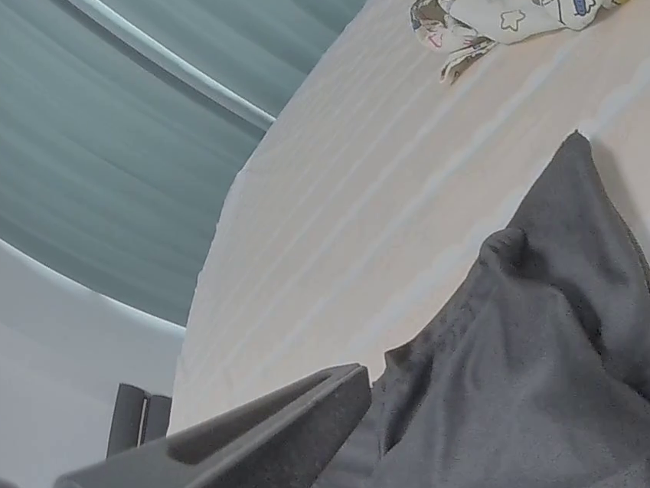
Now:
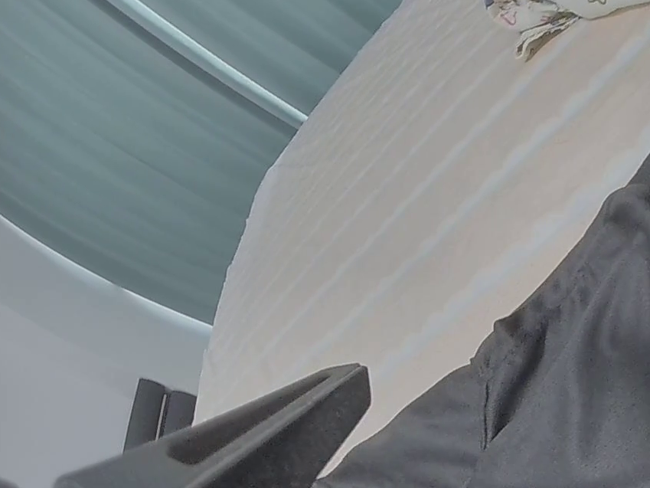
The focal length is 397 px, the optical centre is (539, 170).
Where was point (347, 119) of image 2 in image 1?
[306, 128]
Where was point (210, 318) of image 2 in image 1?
[183, 321]
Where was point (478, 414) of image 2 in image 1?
[377, 432]
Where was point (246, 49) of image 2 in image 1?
[215, 53]
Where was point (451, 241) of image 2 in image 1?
[373, 265]
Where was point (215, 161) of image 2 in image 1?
[188, 165]
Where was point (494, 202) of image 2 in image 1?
[409, 230]
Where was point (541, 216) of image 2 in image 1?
[443, 248]
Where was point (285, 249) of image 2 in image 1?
[248, 258]
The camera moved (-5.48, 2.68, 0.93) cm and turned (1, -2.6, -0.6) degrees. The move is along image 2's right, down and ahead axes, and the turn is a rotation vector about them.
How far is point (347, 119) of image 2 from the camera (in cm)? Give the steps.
Same point in image 1: (306, 128)
Lens distortion: too large to triangulate
Depth ≈ 77.9 cm
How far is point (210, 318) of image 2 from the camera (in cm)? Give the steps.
Same point in image 1: (183, 321)
Lens distortion: too large to triangulate
Depth ≈ 190.0 cm
